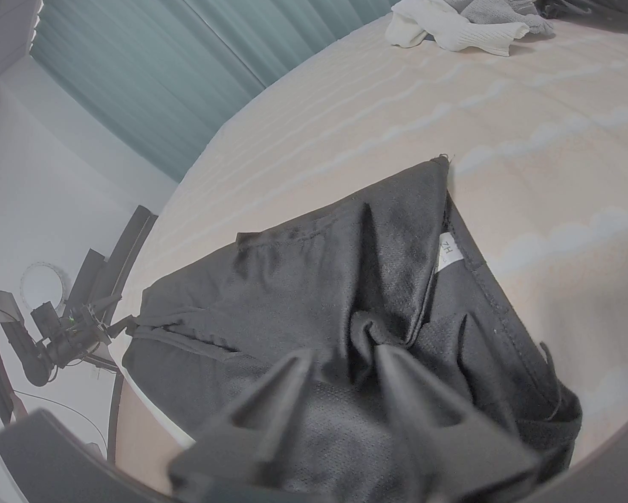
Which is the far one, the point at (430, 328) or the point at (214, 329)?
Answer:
The point at (214, 329).
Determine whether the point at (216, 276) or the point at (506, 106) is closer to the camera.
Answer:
The point at (506, 106).
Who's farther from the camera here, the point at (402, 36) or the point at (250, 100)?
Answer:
The point at (250, 100).
